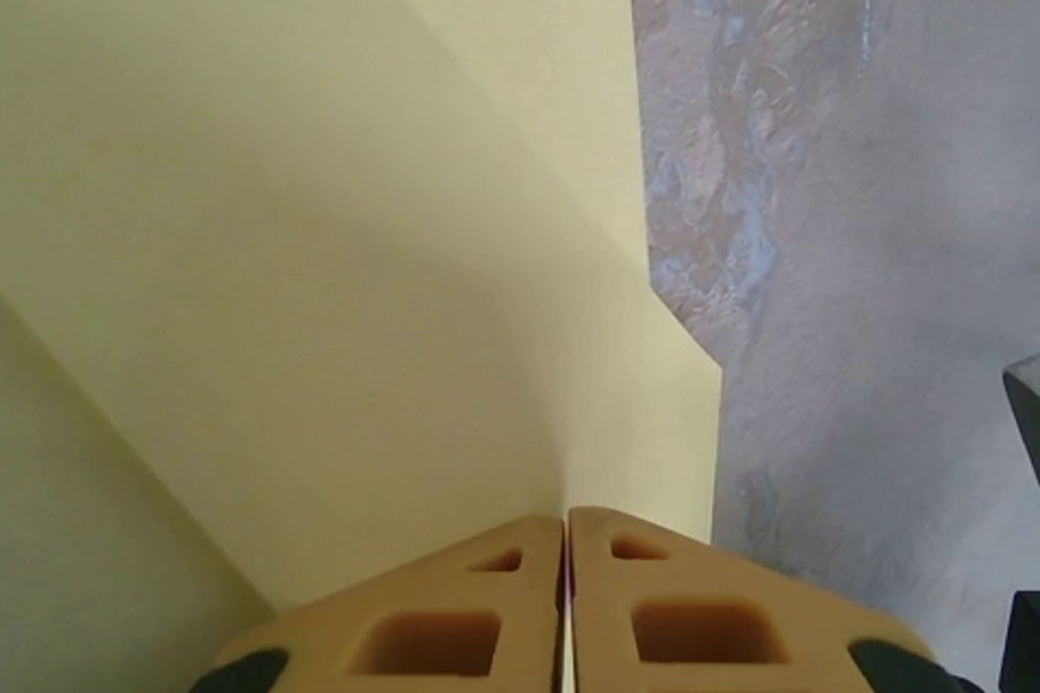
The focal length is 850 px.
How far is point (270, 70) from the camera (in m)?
0.07
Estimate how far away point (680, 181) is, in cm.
10.8
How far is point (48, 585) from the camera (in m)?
0.06
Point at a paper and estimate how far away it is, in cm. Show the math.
Pixel: (289, 242)
Edge pixels: (44, 344), (418, 19)
Size in pixels = √((418 − 44)² + (344 − 19)²) = 495 px
Actual size ≈ 4.0 cm
Depth = focal length × actual size / size in pixels = 850 × 4.0 / 495 = 6.9 cm
